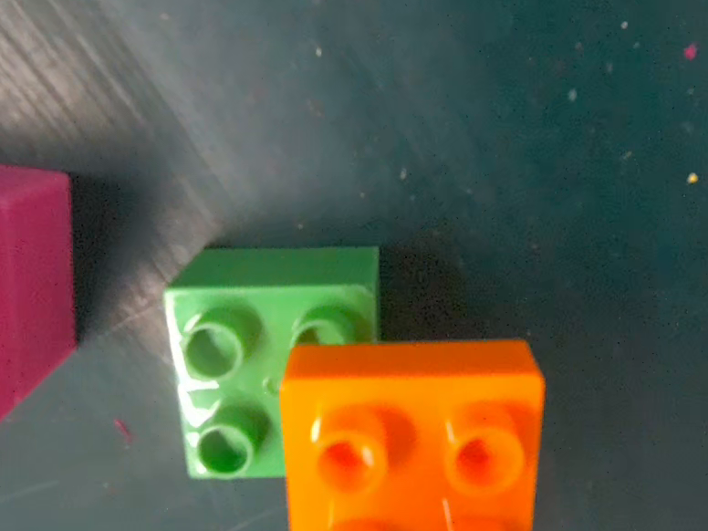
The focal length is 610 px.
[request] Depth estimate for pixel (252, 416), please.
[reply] 0.098 metres
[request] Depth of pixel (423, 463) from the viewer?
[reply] 0.076 metres
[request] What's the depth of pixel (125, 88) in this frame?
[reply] 0.107 metres
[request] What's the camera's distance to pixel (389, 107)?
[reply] 0.108 metres
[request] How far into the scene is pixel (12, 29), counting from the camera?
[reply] 0.105 metres
